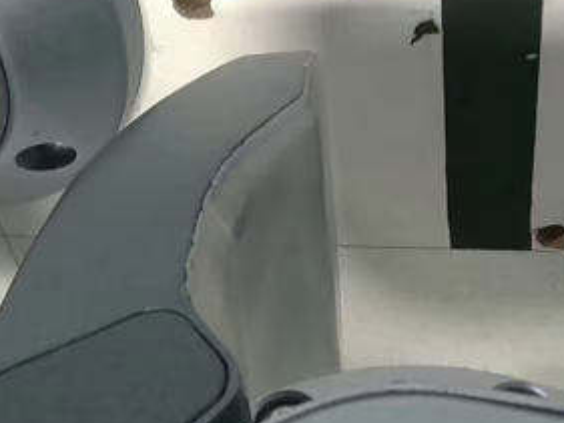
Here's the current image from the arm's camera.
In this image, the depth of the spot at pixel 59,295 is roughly 8.0 cm.
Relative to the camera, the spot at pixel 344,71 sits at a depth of 16.9 cm.
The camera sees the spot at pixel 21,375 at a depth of 7.3 cm.
